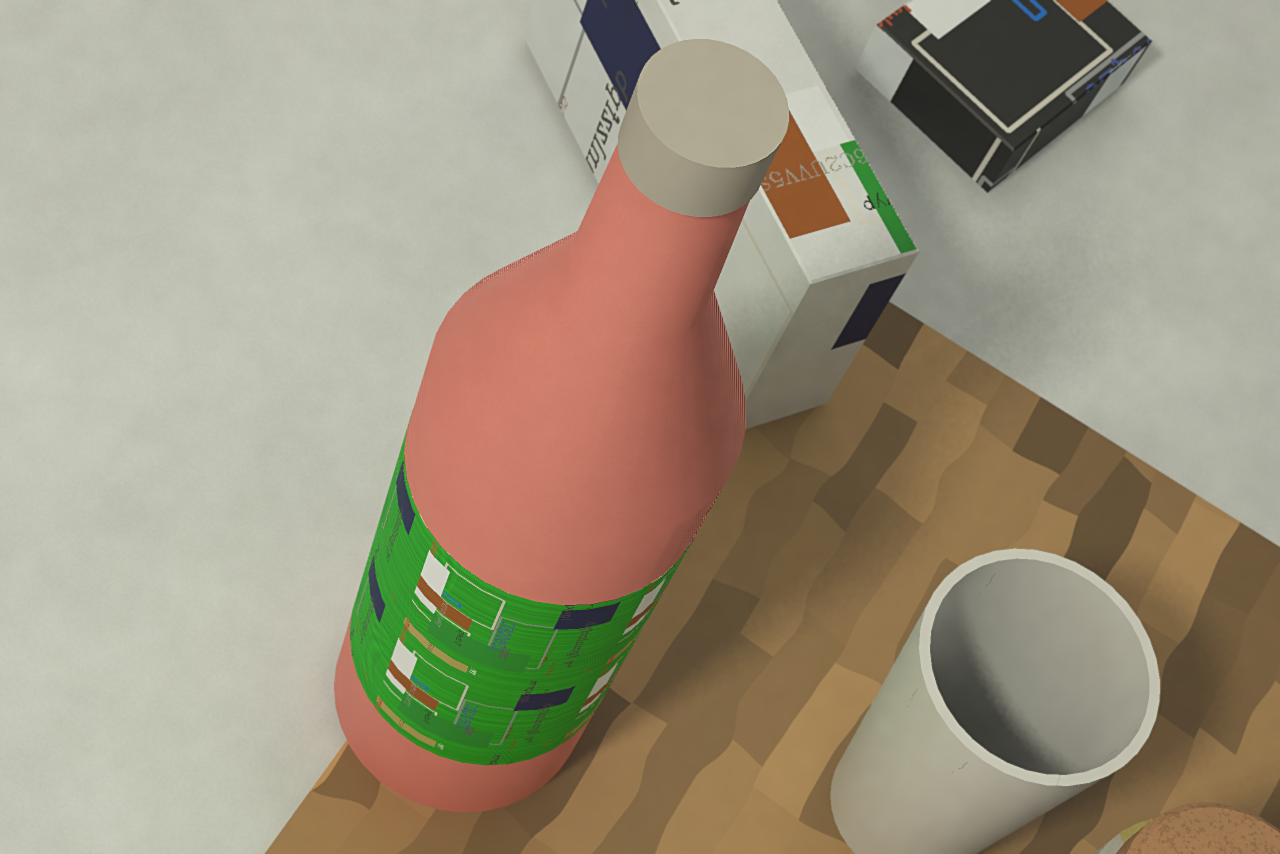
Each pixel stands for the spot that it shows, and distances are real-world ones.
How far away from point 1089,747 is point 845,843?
0.093 meters

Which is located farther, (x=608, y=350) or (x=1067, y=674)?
(x=1067, y=674)

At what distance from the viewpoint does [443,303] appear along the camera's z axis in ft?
2.525

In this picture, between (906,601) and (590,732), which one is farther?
(906,601)

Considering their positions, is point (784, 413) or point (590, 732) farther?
point (784, 413)

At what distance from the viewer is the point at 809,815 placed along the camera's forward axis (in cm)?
71.1

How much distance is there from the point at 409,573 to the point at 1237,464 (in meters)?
0.350

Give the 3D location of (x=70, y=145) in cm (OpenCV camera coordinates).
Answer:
(-18.6, -9.2, 76.6)

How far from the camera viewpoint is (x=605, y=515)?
1.717 feet

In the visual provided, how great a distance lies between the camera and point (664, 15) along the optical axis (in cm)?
72.2

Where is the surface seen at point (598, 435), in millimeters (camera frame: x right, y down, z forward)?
(-9, 2, 509)

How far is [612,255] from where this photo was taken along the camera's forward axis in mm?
475

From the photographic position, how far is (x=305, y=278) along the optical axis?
762 millimetres

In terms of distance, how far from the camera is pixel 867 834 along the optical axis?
69.2 centimetres

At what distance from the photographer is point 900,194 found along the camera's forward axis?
835 millimetres

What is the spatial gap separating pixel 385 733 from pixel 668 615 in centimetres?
11.2

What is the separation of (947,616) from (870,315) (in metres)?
0.115
